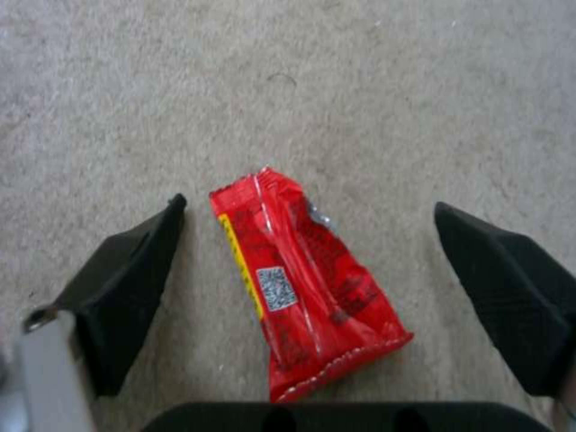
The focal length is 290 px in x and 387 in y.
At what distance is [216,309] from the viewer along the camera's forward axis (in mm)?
115

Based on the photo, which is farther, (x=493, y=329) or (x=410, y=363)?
(x=410, y=363)

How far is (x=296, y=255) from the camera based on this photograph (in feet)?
0.363

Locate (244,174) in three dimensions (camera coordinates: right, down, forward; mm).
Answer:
(-20, -14, 135)

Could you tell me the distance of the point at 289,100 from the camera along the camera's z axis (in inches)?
6.06

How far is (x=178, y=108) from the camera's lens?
0.465 ft

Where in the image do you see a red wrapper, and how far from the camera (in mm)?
(300, 282), 107 mm

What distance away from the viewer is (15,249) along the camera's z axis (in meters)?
0.110

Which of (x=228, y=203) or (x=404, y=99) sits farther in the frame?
(x=404, y=99)

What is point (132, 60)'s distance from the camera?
0.483ft

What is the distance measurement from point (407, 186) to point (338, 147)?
0.123 ft

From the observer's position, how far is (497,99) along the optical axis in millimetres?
181

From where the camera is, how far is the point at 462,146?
0.164m

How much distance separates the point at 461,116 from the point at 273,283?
5.54 inches

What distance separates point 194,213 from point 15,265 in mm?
65

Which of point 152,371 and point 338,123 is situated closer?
point 152,371

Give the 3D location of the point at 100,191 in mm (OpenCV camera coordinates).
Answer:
(-79, -8, 122)

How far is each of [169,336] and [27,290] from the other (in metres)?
0.053
